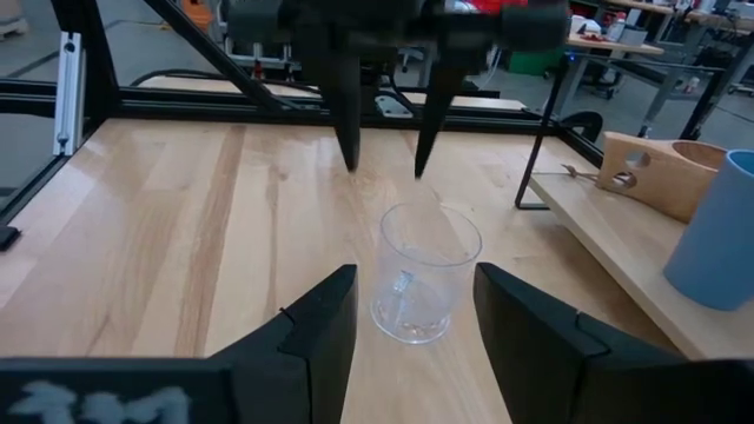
Along the direction of approach, how far does the blue cup near x=721, y=236 lie ahead of the tips? -> The blue cup near x=721, y=236: 15.3 cm.
left or right of the jaws: the blue cup near x=721, y=236 -> Should be right.
